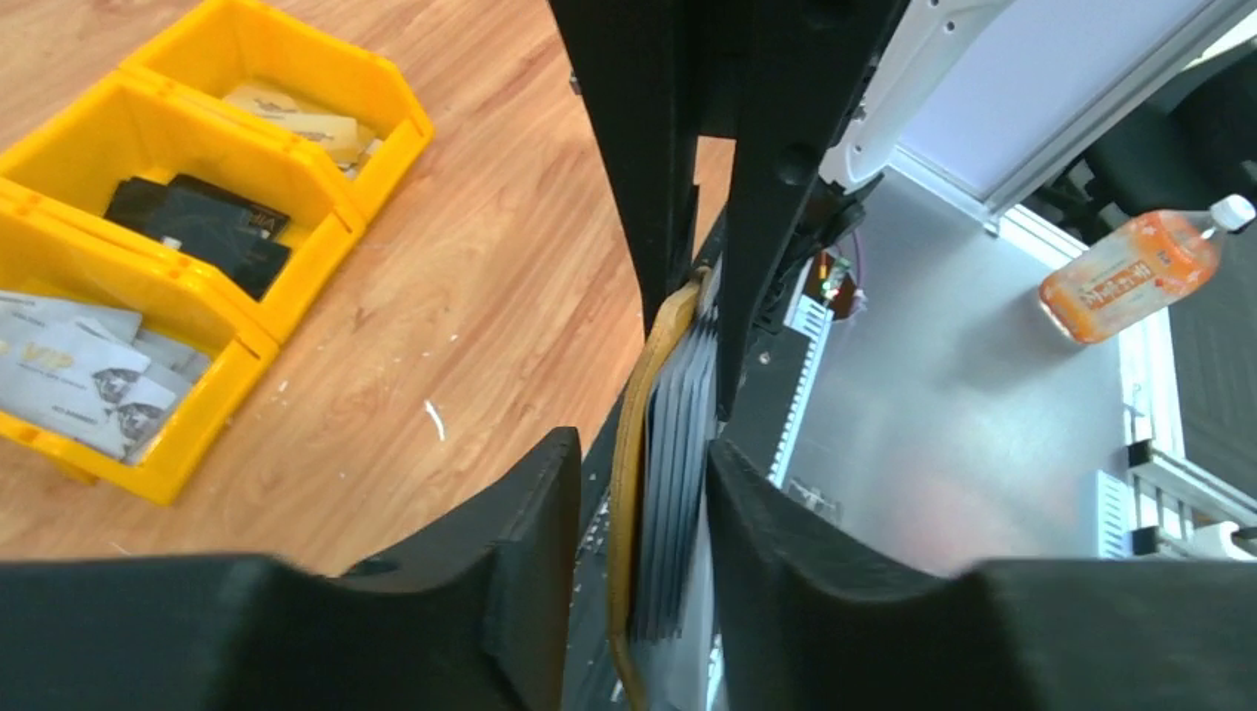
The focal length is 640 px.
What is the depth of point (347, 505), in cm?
42.5
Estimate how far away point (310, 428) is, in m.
0.440
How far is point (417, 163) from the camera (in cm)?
57.5
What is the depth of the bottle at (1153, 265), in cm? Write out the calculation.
Actual size ~ 9.8 cm
Endpoints: (1129, 220), (1173, 303)
Size in pixels = sqrt((1173 - 1129)**2 + (303 - 220)**2) = 94 px
Distance from the camera = focal length * actual size / size in pixels = 640 * 9.8 / 94 = 66.7 cm
